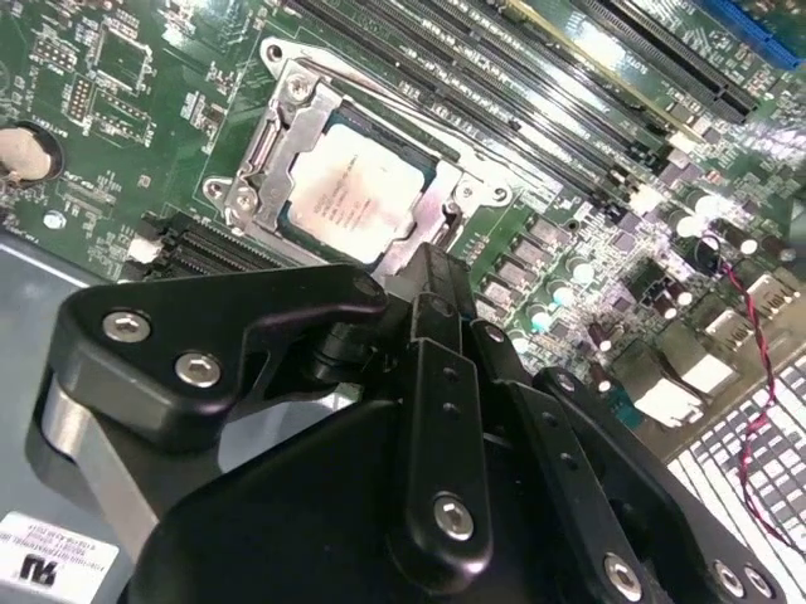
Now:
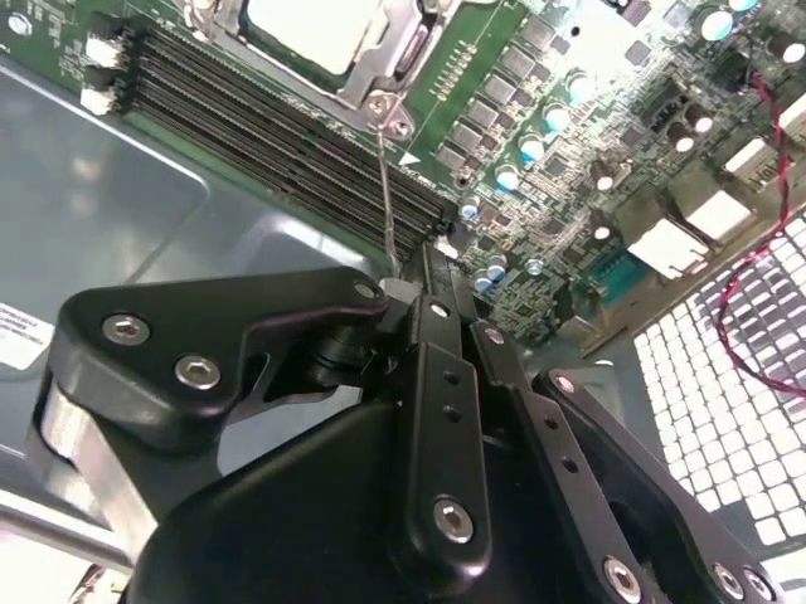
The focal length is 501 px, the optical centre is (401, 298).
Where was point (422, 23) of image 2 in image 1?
[445, 222]
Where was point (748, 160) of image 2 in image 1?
[724, 325]
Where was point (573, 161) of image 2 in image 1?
[573, 325]
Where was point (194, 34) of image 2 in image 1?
[231, 230]
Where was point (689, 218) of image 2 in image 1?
[684, 377]
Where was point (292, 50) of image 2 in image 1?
[323, 242]
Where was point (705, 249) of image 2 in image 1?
[698, 401]
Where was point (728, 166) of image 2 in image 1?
[707, 329]
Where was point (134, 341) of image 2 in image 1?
on the gripper
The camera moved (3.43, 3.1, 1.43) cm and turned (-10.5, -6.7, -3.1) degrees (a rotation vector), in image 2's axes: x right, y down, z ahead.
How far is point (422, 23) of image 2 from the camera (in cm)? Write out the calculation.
Same point in image 1: (445, 222)
Lens distortion: small
Corrected for the turn = (445, 222) rotated by (10.5, 6.7, 3.1) degrees = (515, 126)
Parallax in y = 126 − 23 = 103 px
Pixels from centre = 126 − 298 = -172 px
Depth = (focal length × move down − pixels from centre × move ahead) / parallax = (501 × 3.1 − (-172) × 1.43) / 103 = (1553.1 − (-245.96)) / 103 = 1799.06 / 103 = 17.5 cm
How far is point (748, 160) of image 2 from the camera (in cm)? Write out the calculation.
Same point in image 1: (724, 325)
Lens distortion: small
Corrected for the turn = (724, 325) rotated by (10.5, 6.7, 3.1) degrees = (816, 252)
Parallax in y = 252 − 160 = 92 px
Pixels from centre = 252 − 298 = -46 px
Depth = (focal length × move down − pixels from centre × move ahead) / parallax = (501 × 3.1 − (-46) × 1.43) / 92 = (1553.1 − (-65.78)) / 92 = 1618.88 / 92 = 17.6 cm
